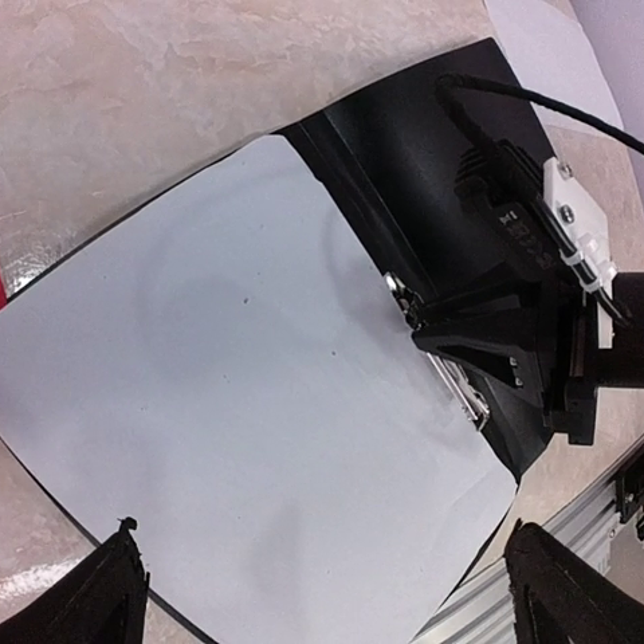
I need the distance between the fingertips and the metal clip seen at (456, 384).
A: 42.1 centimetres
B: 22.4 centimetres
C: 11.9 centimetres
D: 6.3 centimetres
B

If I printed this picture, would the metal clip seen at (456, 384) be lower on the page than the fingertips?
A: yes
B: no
B

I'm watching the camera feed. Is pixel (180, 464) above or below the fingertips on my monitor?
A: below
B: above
B

